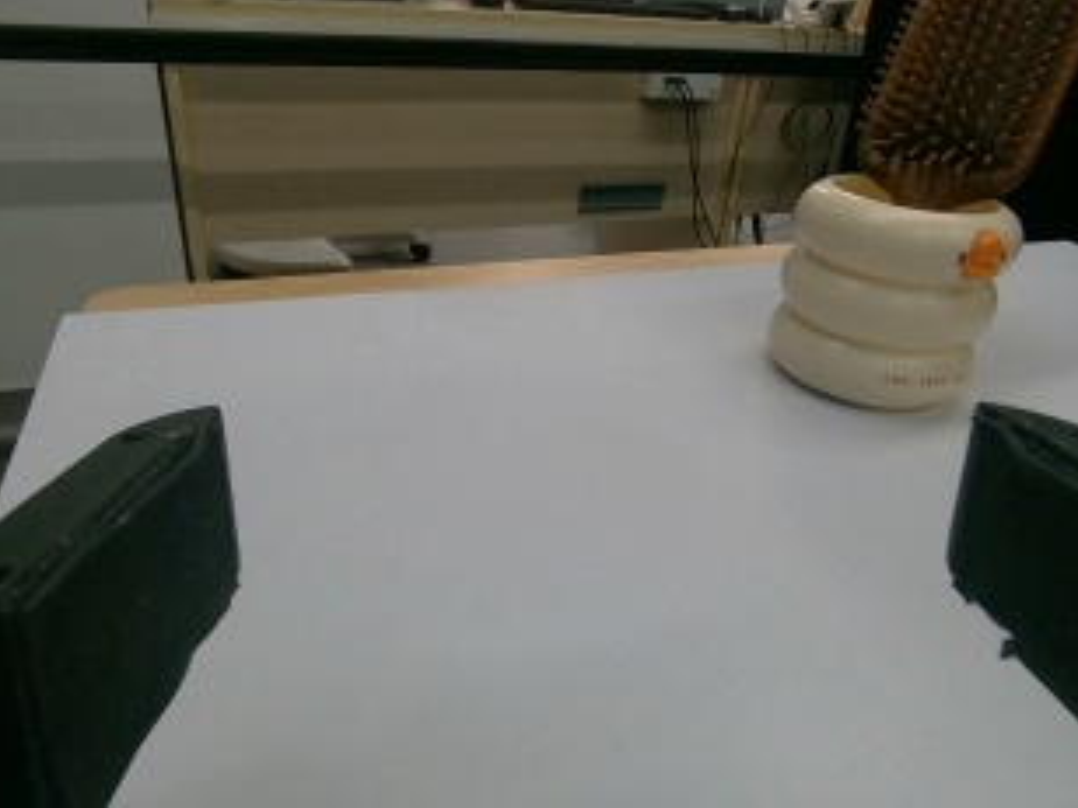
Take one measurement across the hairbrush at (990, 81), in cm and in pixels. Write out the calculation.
True span ~ 8.2 cm
Endpoints: (897, 39), (1056, 111)
Apparent span = sqrt((1056 - 897)**2 + (111 - 39)**2) = 175 px
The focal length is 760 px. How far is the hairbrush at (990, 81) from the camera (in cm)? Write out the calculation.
Depth = focal length * true span / apparent span = 760 * 8.2 / 175 = 35.6 cm
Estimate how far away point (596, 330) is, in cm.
44.6
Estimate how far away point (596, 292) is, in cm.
50.3
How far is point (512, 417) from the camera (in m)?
0.35
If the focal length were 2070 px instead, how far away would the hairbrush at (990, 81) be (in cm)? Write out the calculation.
Depth = focal length * true span / apparent span = 2070 * 8.2 / 175 = 97.0 cm
